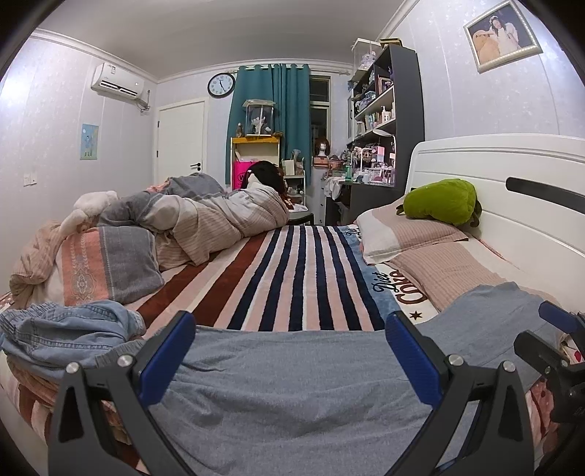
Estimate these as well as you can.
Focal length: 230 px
For this image, determine the depth of the striped blanket located at (293, 271). Give it in cm. -> 77.9 cm.
Can you tell me whether the point at (417, 418) or the point at (130, 305) is closer to the camera? -> The point at (417, 418).
The point at (419, 107) or the pants located at (293, 395), which one's closer? -> The pants located at (293, 395).
The point at (259, 437): more than 50 cm from the lens or not? -> Nope.
Please compare the point at (289, 279) and the point at (242, 223) and say which is nearer to the camera. -> The point at (289, 279).
